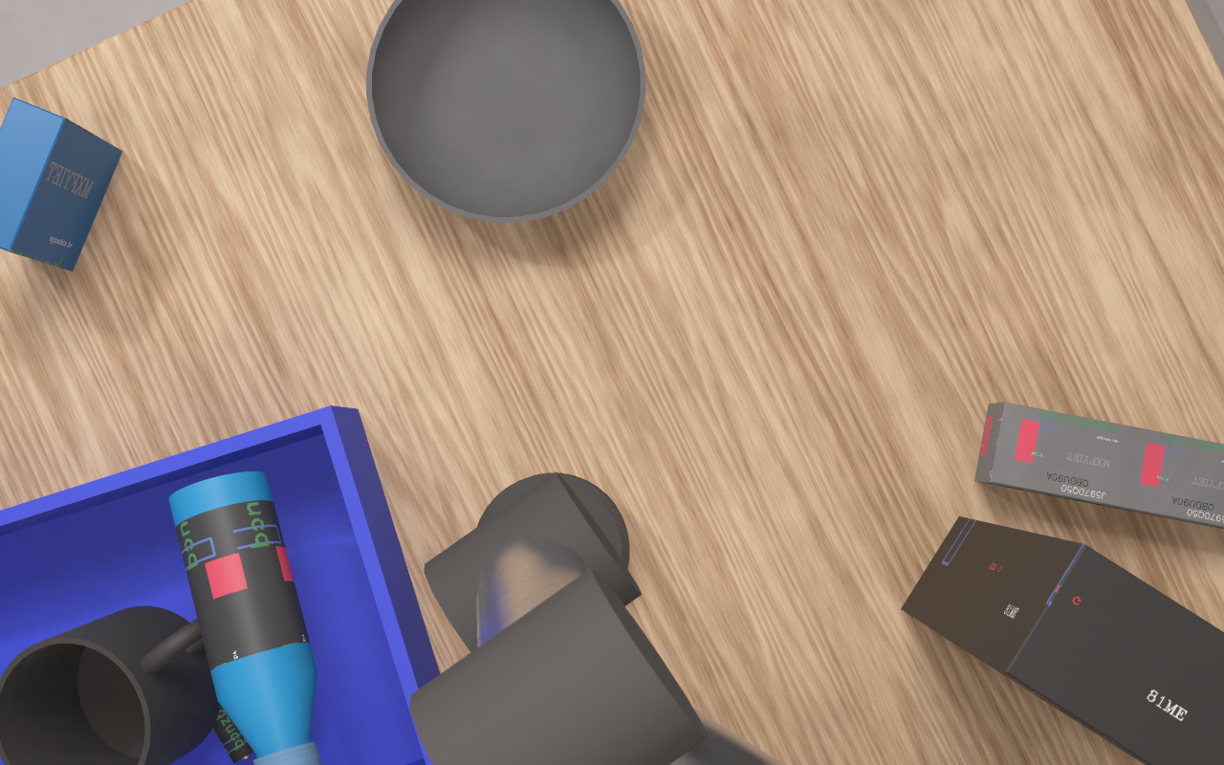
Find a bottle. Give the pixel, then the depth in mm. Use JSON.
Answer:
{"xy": [249, 613], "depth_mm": 691}

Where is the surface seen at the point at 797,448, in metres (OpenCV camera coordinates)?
(0.102, 0.036, 0.802)

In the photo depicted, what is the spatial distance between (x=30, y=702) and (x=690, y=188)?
17.33 inches

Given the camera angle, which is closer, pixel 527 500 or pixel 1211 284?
pixel 527 500

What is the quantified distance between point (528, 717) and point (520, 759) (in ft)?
0.040

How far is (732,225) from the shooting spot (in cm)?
80.8

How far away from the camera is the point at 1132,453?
76.5 cm

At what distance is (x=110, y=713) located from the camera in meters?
0.789

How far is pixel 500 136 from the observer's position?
0.807m

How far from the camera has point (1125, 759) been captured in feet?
2.605

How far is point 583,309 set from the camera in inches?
31.75

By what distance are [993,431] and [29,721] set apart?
523 millimetres

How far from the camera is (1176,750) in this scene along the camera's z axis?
576mm

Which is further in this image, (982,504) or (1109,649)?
(982,504)

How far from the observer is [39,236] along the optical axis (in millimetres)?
752

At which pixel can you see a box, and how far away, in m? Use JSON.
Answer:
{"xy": [50, 184], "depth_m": 0.740}

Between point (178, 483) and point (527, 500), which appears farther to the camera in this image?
point (178, 483)

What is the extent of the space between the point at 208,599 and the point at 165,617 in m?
0.091

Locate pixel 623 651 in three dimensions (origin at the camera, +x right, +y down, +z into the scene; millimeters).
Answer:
(3, 78, 424)
